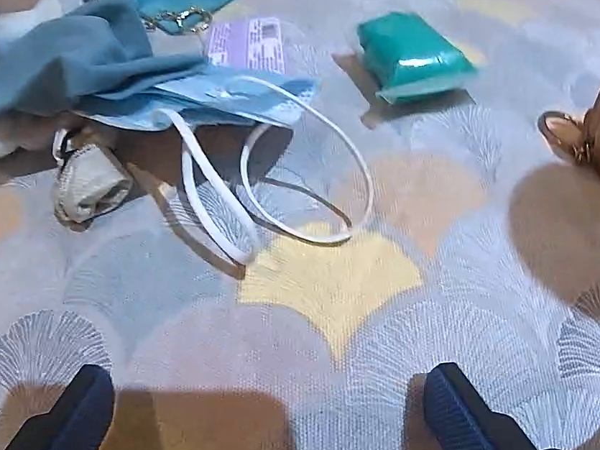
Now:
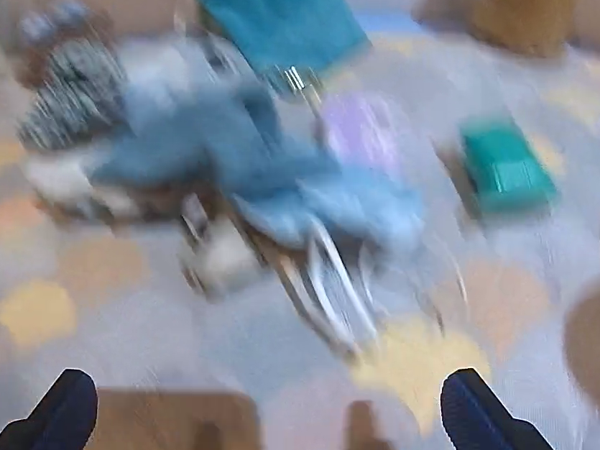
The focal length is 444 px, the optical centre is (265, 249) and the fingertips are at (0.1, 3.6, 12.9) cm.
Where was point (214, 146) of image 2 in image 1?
[68, 58]
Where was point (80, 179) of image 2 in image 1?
out of view
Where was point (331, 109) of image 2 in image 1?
[216, 32]
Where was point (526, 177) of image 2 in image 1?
[434, 55]
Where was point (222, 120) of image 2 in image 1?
[74, 30]
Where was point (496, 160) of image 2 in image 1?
[399, 47]
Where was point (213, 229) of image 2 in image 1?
[76, 153]
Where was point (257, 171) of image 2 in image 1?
[112, 78]
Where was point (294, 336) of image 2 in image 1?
[169, 256]
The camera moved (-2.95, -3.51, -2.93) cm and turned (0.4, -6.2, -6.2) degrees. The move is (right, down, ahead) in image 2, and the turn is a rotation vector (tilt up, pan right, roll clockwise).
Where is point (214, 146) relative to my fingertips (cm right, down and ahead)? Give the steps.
Same point in image 1: (68, 58)
Lens distortion: too large to triangulate
Depth by eye ≈ 17.4 cm
Right of the camera = (x - centre x) * depth / focal length = (214 - 265) * 17.4 / 444 = -2.0 cm
Down from the camera = (y - centre y) * depth / focal length = (146 - 249) * 17.4 / 444 = -4.0 cm
Offset = (right, down, depth) - fingertips = (-2.0, -4.0, 17.4) - (0.1, 3.6, 12.9) = (-2.1, -7.6, 4.5) cm
Between the fingers? no
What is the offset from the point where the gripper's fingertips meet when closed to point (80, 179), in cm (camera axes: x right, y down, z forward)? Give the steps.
Same point in image 1: out of view, so can't triangulate
Depth by eye ≈ 22.1 cm
Right of the camera ≈ -9.9 cm
Down from the camera ≈ -3.7 cm
Offset = (right, down, depth) - fingertips = (-9.9, -3.7, 22.1) - (0.1, 3.6, 12.9) = (-10.0, -7.3, 9.2) cm
Between the fingers? no
